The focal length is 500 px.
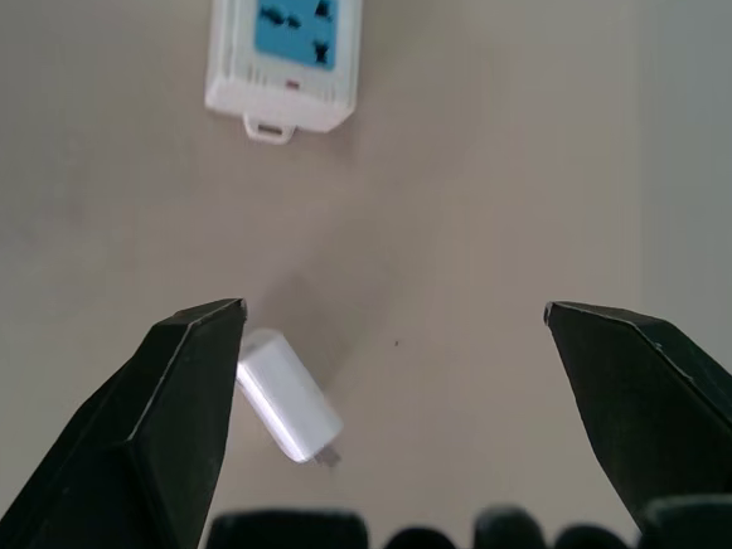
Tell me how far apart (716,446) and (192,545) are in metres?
0.072

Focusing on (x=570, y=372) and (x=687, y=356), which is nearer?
(x=687, y=356)

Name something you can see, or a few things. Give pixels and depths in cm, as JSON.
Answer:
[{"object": "strip", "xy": [285, 40], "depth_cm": 18.0}, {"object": "charger", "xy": [285, 396], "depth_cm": 18.4}]

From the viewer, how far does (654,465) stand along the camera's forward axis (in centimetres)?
7.3

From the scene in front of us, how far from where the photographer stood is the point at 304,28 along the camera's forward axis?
18.3cm

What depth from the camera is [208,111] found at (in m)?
0.207

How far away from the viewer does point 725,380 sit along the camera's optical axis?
0.067 m

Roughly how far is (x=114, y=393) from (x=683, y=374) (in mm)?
75

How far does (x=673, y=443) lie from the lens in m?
0.069

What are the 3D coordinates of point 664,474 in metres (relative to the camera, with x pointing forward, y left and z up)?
(0.071, -0.042, -0.028)

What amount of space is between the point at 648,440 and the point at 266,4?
177mm

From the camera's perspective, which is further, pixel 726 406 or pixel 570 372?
pixel 570 372

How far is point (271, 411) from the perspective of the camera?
183mm

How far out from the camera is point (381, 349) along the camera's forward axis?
0.784ft

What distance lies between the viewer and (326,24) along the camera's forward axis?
188 millimetres

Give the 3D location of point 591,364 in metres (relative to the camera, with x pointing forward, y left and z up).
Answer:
(0.089, -0.040, -0.016)

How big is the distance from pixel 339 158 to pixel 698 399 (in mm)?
191
